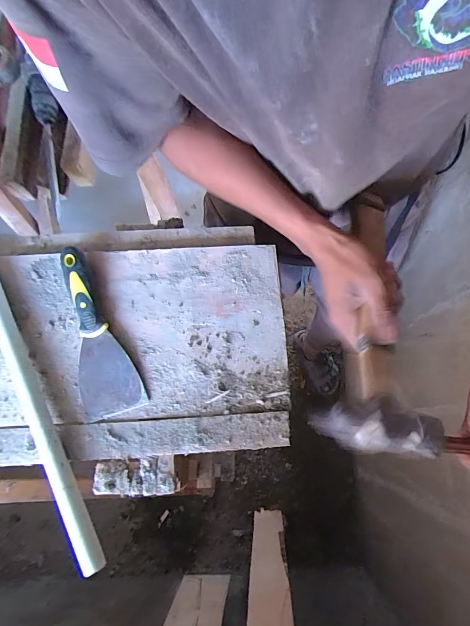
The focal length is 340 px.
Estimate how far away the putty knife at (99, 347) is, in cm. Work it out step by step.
Edge pixels: (64, 248), (120, 414)
Real size across the line of sight ≈ 19.8 cm
Size in pixels = sqrt((120 - 64)^2 + (414 - 248)^2) = 175 px
Distance = focal length * real size / size in pixels = 340 * 19.8 / 175 = 38.5 cm
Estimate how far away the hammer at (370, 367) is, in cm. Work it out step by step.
Edge pixels: (358, 194), (432, 458)
Real size across the line of sight ≈ 27.7 cm
Size in pixels = sqrt((432 - 358)^2 + (458 - 194)^2) = 274 px
Distance = focal length * real size / size in pixels = 340 * 27.7 / 274 = 34.4 cm
